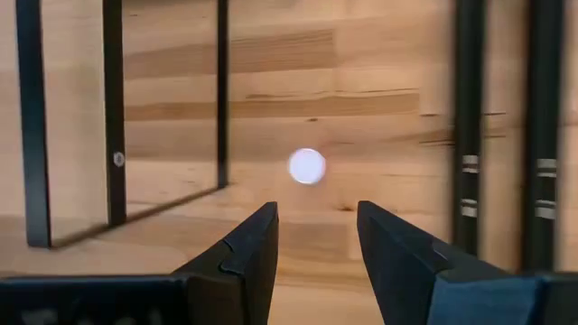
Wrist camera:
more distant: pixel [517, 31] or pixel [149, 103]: pixel [149, 103]
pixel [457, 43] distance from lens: 24.6 cm
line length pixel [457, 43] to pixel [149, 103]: 30.2 cm
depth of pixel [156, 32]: 30.4 cm
